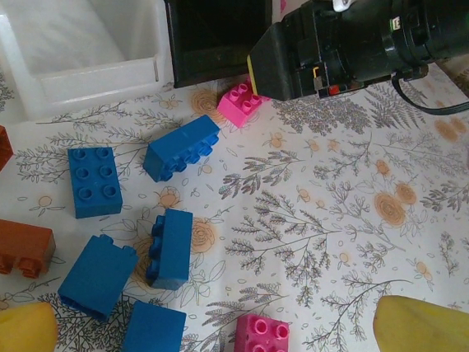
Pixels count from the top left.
(1) In standard image coordinates, where y grows downward, which of the pink brick at pixel (261, 337) or the long blue brick at pixel (183, 147) has the smaller y value?
Solution: The long blue brick.
(2) In a horizontally flipped copy of this photo, which side would the pink brick at pixel (261, 337) be on compared with the long blue brick at pixel (183, 147), left or right?
Solution: Left.
(3) Which arrow key, left or right, moves a cursor on this image from the long blue brick at pixel (183, 147) toward the pink brick at pixel (261, 337)?
Solution: Right.
